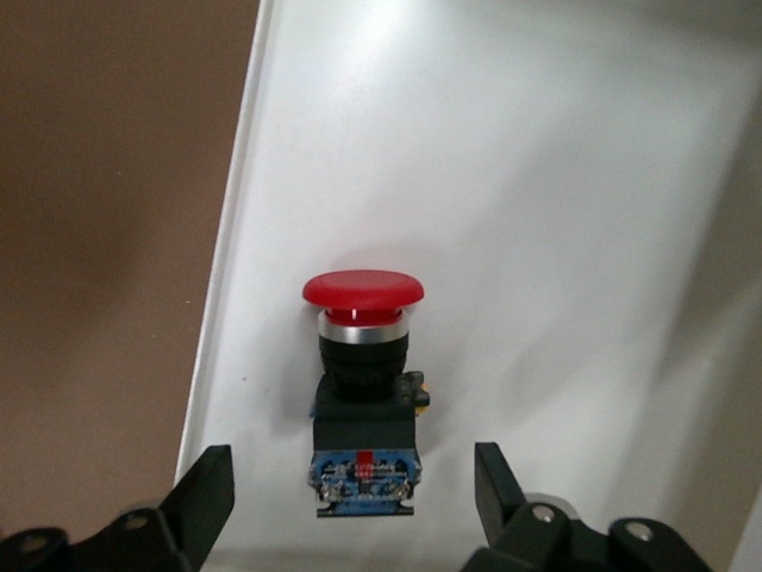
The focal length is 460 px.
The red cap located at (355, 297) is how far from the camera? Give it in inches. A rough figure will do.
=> 6 inches.
